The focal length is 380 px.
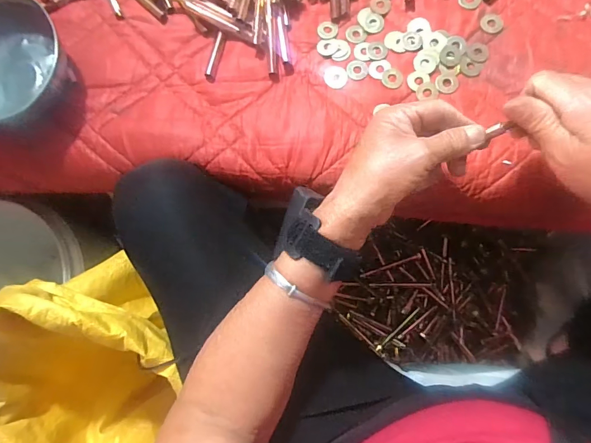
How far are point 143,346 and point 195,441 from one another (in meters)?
0.169

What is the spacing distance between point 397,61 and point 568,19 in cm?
17.3

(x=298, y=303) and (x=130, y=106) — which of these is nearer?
(x=298, y=303)

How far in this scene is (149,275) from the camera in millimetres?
346

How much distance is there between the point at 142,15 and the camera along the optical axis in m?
0.423

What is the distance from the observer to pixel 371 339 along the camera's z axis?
0.678m

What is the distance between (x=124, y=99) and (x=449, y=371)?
50.7 cm

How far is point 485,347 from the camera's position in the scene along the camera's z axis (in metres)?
0.709

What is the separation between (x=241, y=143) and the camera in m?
0.387

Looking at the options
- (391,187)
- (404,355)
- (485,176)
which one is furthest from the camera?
(404,355)

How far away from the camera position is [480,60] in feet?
1.247

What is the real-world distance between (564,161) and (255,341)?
0.250 m

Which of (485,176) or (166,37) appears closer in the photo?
(485,176)

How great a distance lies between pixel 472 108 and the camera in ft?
1.209

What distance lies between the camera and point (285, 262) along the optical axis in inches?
11.66

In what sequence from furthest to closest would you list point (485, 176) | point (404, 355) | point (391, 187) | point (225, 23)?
point (404, 355) → point (225, 23) → point (485, 176) → point (391, 187)

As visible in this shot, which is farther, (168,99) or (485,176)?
(168,99)

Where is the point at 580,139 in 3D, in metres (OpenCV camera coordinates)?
(0.187, -0.054, 0.250)

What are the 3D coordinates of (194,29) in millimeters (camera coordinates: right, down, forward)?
(-111, -212, 418)

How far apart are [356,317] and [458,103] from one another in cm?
41.7

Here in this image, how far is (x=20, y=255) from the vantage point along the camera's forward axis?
76.2 cm

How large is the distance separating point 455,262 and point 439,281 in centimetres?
4.7

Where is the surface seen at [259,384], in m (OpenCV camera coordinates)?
(-0.026, 0.120, 0.286)
